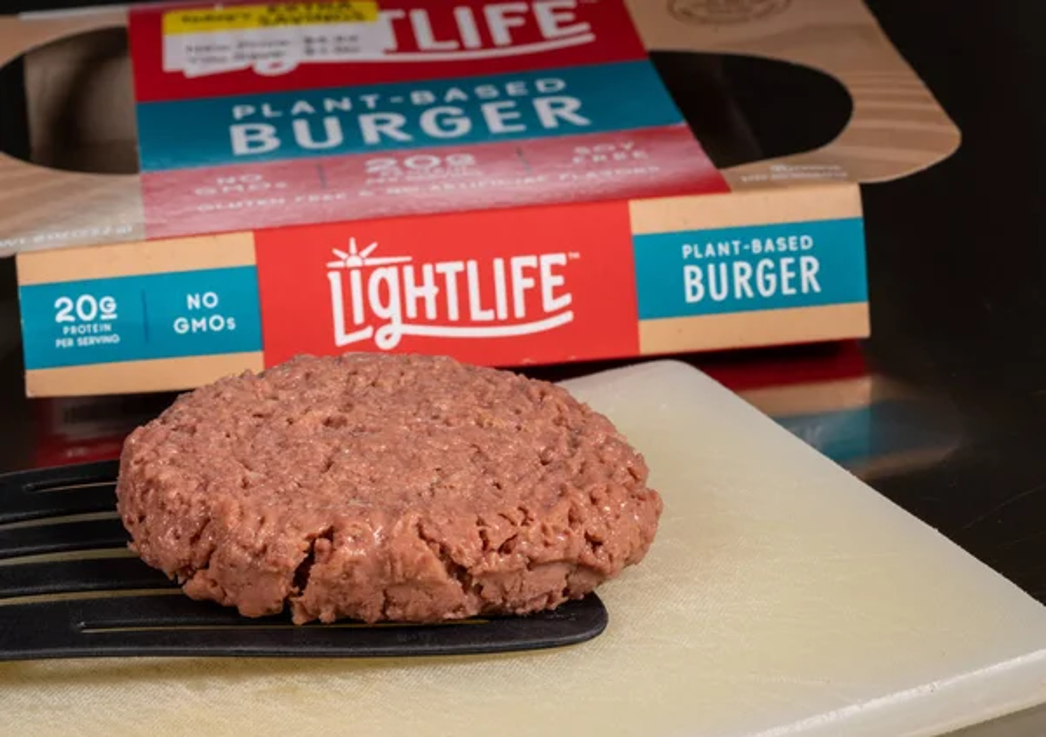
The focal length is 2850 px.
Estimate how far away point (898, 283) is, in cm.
74.2
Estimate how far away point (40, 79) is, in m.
0.773
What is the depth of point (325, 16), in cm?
77.1
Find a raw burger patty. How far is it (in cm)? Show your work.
Position in the image: (384, 490)
Edge pixels: (117, 490), (661, 500)
Apparent size = √((661 − 117)² + (500 − 490)²) = 544 px
Physical size ≈ 10.5 cm
Depth = focal length × physical size ÷ apparent size = 2850 × 10.5 ÷ 544 = 55.0 cm
